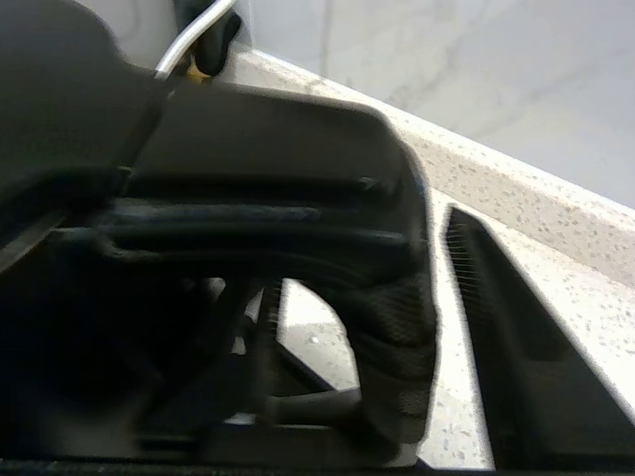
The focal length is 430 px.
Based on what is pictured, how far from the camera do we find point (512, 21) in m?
0.26

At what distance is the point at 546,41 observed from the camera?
256mm

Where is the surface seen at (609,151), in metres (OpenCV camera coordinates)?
(0.187, -0.056, 0.262)

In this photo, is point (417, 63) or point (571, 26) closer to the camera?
point (571, 26)

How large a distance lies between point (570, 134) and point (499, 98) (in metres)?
0.06

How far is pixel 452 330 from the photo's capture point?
0.26 meters

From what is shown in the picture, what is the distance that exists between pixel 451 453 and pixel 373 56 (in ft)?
0.98

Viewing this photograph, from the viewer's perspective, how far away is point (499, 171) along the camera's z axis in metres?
0.31

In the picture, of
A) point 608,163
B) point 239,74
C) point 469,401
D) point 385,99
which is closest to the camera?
point 469,401

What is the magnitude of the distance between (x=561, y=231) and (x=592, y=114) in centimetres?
8.1

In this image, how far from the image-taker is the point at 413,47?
322 millimetres

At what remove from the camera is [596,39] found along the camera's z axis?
23.7 cm

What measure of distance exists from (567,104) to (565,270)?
11.2cm

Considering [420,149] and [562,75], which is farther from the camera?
[420,149]

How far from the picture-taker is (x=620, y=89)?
241mm

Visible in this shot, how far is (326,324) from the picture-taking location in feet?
0.84

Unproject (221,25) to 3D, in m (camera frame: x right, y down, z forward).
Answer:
(-0.093, -0.207, 0.416)

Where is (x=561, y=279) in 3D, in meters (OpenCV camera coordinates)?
(0.167, 0.028, 0.282)

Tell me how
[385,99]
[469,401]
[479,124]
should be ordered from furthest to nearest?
[385,99] → [479,124] → [469,401]

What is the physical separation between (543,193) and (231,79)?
12.59 inches

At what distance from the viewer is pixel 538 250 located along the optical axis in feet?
0.99

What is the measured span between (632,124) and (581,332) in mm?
130

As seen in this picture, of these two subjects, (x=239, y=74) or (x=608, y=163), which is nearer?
(x=608, y=163)
